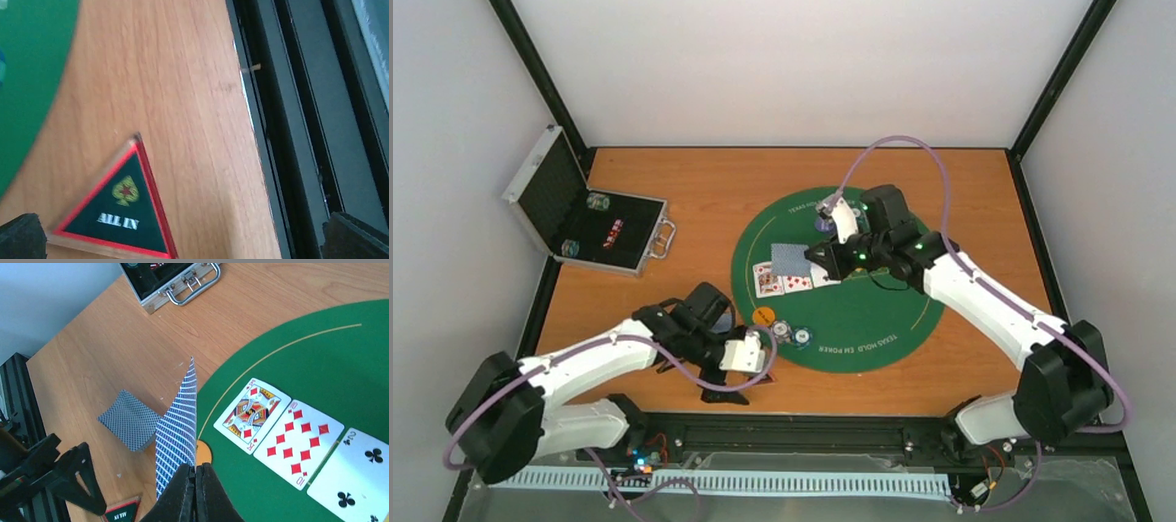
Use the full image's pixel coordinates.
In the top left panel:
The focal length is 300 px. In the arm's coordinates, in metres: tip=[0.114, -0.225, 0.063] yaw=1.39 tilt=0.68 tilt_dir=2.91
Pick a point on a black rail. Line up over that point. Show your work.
Black rail: at (302, 93)
Going straight down, the gripper lands at: (178, 220)
Error right in the image ≈ 0.069 m
Error up in the image ≈ 0.068 m
Image right, in the arm's axes = (cos(yaw), sin(yaw)) = (cos(1.39), sin(1.39)) = (0.180, 0.984)
Image up, in the arm's axes = (-sin(yaw), cos(yaw)) = (-0.984, 0.180)
Move = error right × image right + error up × image up = 0.069 × (0.180, 0.984) + 0.068 × (-0.984, 0.180) = (-0.054, 0.080) m
Target = tip + move = (0.114, -0.225) + (-0.054, 0.080) = (0.060, -0.145) m
Distance to move = √((-0.054)² + 0.080²) = 0.097 m
Lined up already (within 0.02 m)? 0.097 ≥ 0.02, so no
